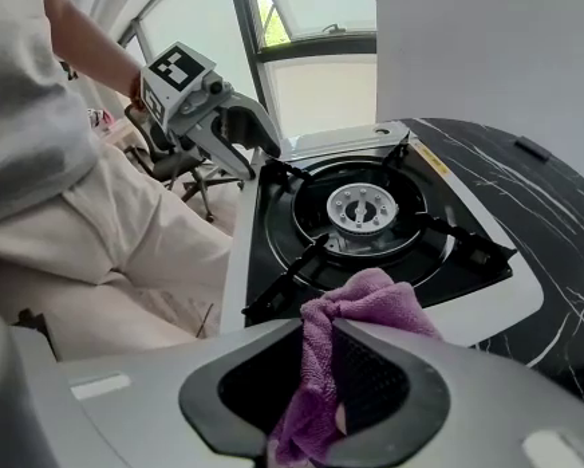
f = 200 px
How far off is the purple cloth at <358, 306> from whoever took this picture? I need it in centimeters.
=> around 10.6 centimeters
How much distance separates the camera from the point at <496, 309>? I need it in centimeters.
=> around 10.1 centimeters
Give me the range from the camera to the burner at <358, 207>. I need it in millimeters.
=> around 201 millimeters
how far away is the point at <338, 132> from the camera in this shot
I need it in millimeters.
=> around 297 millimeters
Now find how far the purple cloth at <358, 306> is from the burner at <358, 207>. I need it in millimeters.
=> around 122 millimeters
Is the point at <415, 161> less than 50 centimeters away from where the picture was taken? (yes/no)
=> yes
